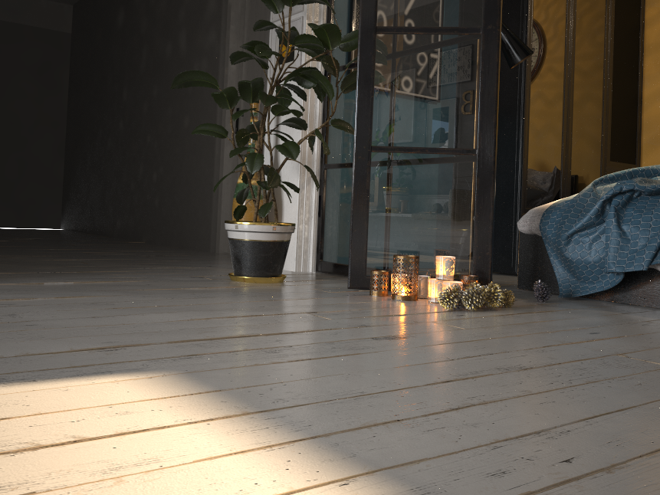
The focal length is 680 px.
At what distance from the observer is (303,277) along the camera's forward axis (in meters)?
3.74

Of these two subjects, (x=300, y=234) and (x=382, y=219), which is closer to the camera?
(x=382, y=219)

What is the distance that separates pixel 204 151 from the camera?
18.4 ft

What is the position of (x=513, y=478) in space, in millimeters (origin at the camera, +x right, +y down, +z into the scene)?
(249, 313, 947)

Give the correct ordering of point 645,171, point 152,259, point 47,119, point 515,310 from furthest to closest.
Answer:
point 47,119, point 152,259, point 645,171, point 515,310

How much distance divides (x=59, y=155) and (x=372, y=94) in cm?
702

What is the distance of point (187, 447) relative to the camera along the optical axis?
102 centimetres

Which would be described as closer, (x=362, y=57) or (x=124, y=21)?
(x=362, y=57)

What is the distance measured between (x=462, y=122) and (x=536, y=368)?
1.63 meters

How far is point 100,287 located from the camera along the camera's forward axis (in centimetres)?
287

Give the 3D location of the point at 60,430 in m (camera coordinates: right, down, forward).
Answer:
(-0.41, 0.28, 1.07)

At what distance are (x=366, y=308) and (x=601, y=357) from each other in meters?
0.96

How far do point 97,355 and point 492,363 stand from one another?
3.08 feet

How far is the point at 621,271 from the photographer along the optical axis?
2.88 m

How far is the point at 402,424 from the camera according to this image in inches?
45.9

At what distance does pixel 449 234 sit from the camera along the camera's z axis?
3069mm

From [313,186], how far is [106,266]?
127cm

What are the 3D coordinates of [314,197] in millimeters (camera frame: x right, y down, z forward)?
(-92, -303, 4074)

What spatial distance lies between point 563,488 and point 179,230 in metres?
5.34

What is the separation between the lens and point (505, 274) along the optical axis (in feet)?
15.0

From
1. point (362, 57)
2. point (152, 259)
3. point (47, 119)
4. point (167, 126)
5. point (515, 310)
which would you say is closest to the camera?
point (515, 310)

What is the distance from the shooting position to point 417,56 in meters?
3.05
